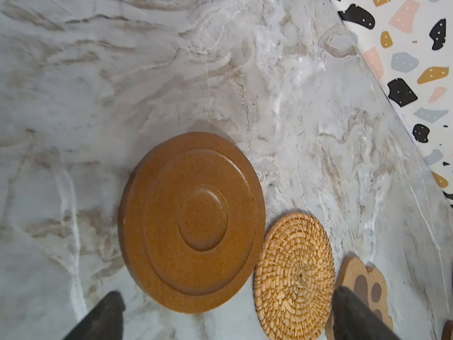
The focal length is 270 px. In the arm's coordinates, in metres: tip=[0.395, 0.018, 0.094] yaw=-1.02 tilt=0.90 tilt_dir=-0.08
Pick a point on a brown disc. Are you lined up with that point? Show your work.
Brown disc: at (193, 206)
Where the gripper would land if it went straight down: (145, 275)
Offset right in the picture ≈ 0.031 m
Offset up in the picture ≈ 0.037 m
Picture right, in the arm's axes = (cos(yaw), sin(yaw)) = (cos(-1.02), sin(-1.02)) = (0.523, -0.852)
Picture up, in the arm's axes = (-sin(yaw), cos(yaw)) = (0.852, 0.523)
Move = offset right · picture right + offset up · picture up = 0.031 · (0.523, -0.852) + 0.037 · (0.852, 0.523) = (0.048, -0.007) m
New position = tip + move = (0.395, 0.018) + (0.048, -0.007) = (0.443, 0.011) m
Distance to move = √(0.048² + (-0.007)²) = 0.049 m
Lined up (within 0.02 m)? 0.049 ≥ 0.02, so no
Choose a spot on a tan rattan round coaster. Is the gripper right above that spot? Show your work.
Tan rattan round coaster: at (295, 275)
Where the gripper would land if it went straight down: (145, 275)
Offset right in the picture ≈ 0.138 m
Offset up in the picture ≈ -0.016 m
Picture right, in the arm's axes = (cos(yaw), sin(yaw)) = (cos(-1.02), sin(-1.02)) = (0.523, -0.852)
Picture up, in the arm's axes = (-sin(yaw), cos(yaw)) = (0.852, 0.523)
Move = offset right · picture right + offset up · picture up = 0.138 · (0.523, -0.852) + (-0.016) · (0.852, 0.523) = (0.059, -0.126) m
New position = tip + move = (0.395, 0.018) + (0.059, -0.126) = (0.454, -0.108) m
Distance to move = √(0.059² + (-0.126)²) = 0.139 m
Lined up (within 0.02 m)? 0.139 ≥ 0.02, so no
